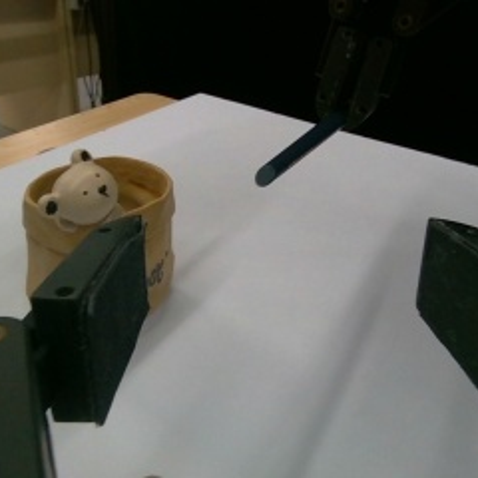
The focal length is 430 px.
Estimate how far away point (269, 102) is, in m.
1.245
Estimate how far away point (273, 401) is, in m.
0.219
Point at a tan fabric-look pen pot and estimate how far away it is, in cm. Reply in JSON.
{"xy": [146, 184], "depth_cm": 25.8}
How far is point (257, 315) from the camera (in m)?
0.269
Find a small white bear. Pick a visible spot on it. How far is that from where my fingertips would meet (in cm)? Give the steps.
Where the fingertips would meet: at (278, 246), depth ≈ 11.2 cm
Small white bear: at (80, 202), depth ≈ 18.1 cm
Ahead = object depth - fingertip depth = 18.1 - 11.2 = 6.9 cm
Right of the fingertips ≈ -7.7 cm
Down from the fingertips ≈ -1.7 cm
Distance = √(ahead² + right² + down²) = √(6.9² + (-7.7)² + (-1.7)²) = 10.5 cm
